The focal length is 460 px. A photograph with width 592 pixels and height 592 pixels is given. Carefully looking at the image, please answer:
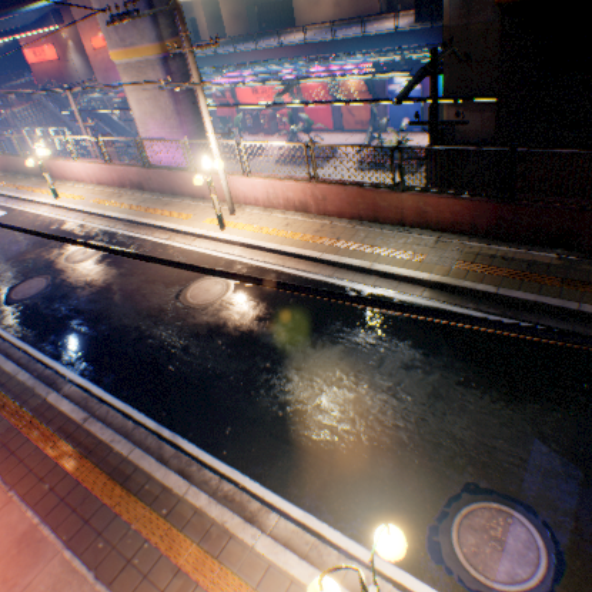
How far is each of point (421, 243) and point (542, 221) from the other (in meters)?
2.57

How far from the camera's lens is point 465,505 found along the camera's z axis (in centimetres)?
665

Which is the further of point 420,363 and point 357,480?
point 420,363

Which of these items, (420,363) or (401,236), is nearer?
(420,363)

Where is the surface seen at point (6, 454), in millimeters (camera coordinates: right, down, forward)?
(-5304, 2873, 8187)

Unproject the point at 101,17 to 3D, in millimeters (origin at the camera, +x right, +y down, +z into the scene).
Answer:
(-7200, -10337, 15555)

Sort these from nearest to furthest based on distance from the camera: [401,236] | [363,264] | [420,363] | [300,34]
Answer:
[420,363] < [363,264] < [401,236] < [300,34]

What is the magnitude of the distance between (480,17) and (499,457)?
58.0 ft

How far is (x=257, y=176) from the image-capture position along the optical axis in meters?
13.9

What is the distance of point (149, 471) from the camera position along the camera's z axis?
7495 mm

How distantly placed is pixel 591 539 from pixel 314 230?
29.0 ft

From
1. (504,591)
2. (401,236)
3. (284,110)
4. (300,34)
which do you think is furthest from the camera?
(300,34)

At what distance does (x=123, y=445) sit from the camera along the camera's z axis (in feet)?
26.1

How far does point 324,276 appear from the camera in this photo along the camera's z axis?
1144 cm

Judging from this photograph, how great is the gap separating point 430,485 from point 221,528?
2999mm

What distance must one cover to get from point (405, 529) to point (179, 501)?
3.24 m

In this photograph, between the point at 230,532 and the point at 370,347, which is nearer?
the point at 230,532

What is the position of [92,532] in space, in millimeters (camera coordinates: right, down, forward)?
(-3024, 3461, 6812)

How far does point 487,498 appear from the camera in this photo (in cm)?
669

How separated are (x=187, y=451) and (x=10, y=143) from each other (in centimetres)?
4830

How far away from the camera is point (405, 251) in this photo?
37.1 ft

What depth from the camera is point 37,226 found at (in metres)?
17.4

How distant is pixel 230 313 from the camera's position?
1084 cm
